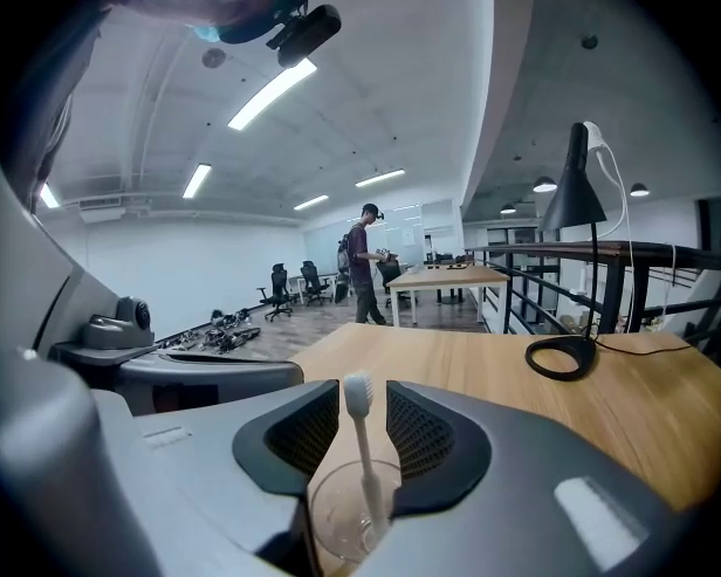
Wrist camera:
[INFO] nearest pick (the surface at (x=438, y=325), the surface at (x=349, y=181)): the surface at (x=438, y=325)
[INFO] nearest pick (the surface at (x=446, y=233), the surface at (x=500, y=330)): the surface at (x=500, y=330)
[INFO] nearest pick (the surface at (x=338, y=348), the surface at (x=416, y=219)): the surface at (x=338, y=348)
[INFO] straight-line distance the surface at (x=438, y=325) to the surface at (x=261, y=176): 497 cm
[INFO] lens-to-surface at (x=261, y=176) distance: 363 cm
